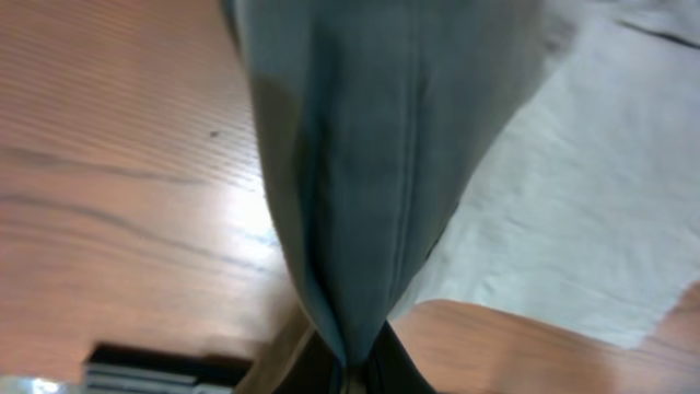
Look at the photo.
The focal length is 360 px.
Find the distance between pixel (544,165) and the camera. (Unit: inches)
Maybe 12.4 inches.
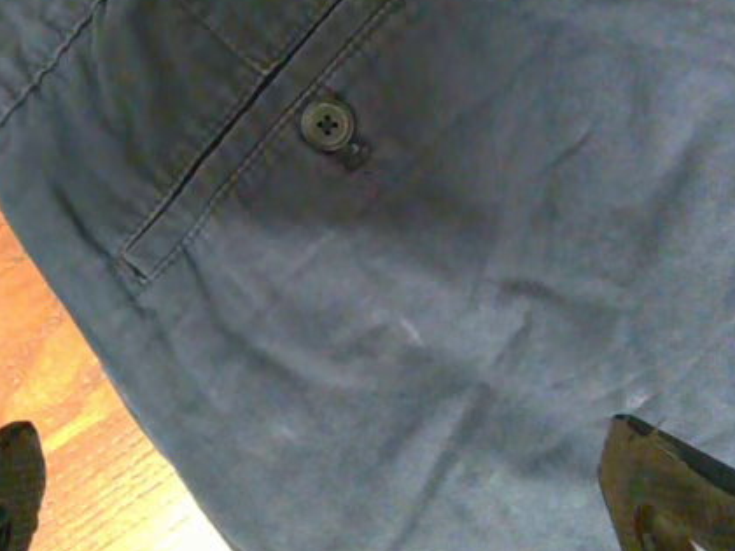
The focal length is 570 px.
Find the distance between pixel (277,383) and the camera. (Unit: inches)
Maybe 6.7 inches.
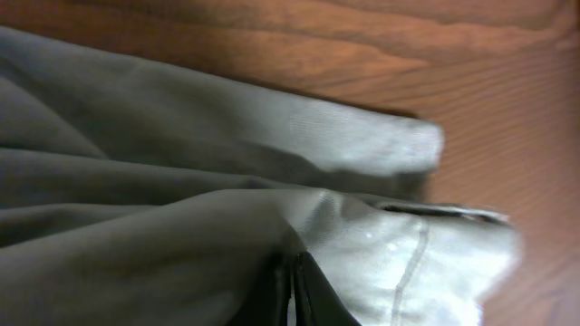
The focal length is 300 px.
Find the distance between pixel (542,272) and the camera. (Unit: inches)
Maybe 8.1 inches.
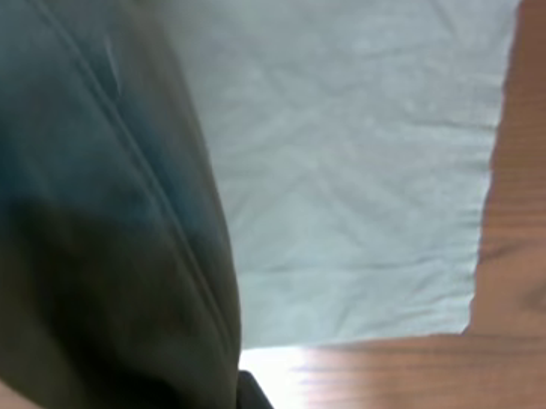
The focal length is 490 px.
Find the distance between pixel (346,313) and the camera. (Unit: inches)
Maybe 13.4 inches.
